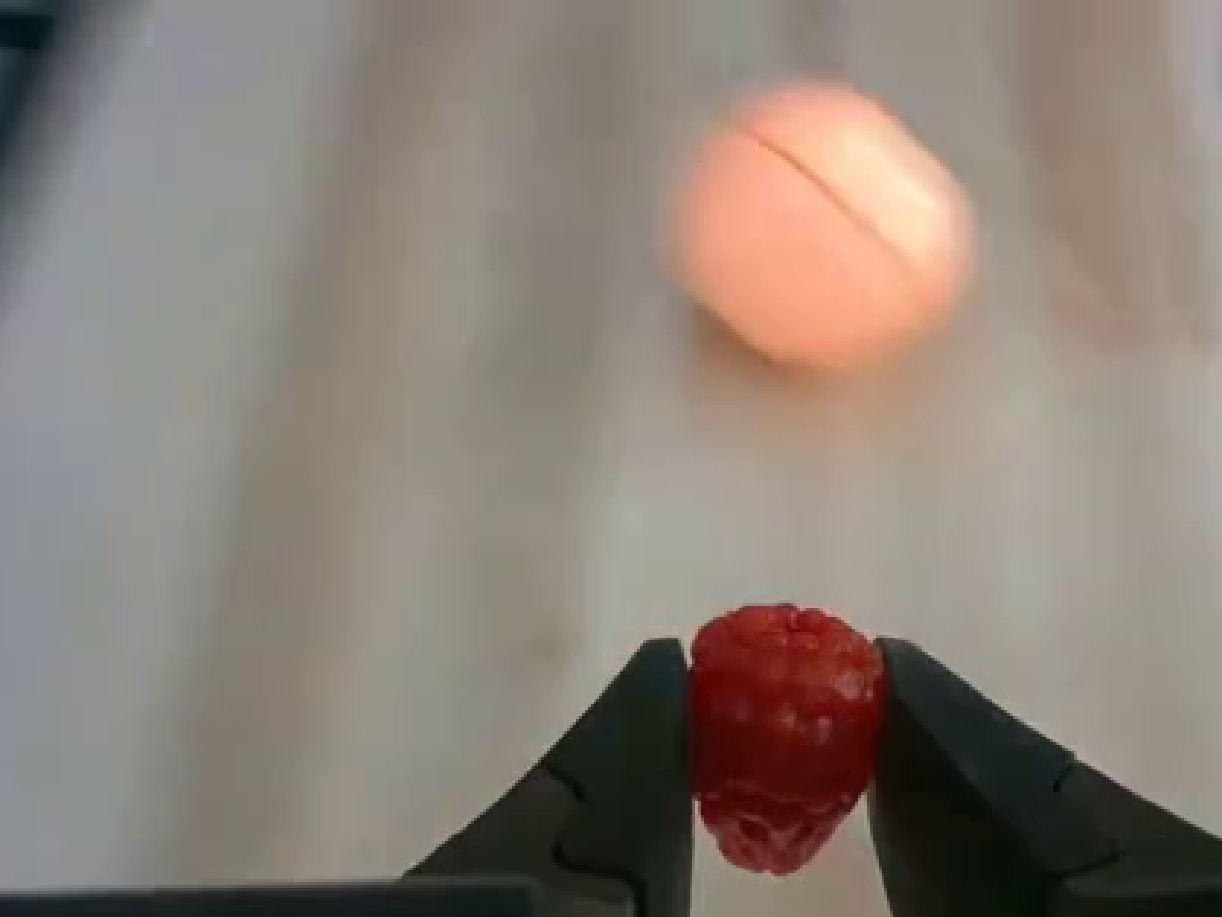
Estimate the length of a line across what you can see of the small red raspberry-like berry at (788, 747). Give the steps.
Real span ≈ 2.8 cm
Edges: (788, 606), (788, 871)
Span in the image = 871 - 606 = 265 px
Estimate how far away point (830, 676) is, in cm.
9.2
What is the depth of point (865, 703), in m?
0.093
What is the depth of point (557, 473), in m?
0.194
